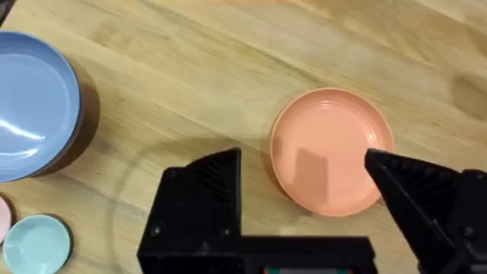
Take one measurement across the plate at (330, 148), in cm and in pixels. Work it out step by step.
Actual size ≈ 17.7 cm
Endpoints: (311, 210), (348, 91)
Apparent size = √((348 - 311)² + (210 - 91)²) = 125 px
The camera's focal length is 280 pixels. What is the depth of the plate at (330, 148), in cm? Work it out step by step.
Distance = focal length × actual size / apparent size = 280 × 17.7 / 125 = 39.6 cm
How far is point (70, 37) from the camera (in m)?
0.393
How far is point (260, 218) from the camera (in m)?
0.384
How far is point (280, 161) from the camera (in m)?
0.394
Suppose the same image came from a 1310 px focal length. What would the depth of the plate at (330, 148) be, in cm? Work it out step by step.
Distance = focal length × actual size / apparent size = 1310 × 17.7 / 125 = 185.5 cm
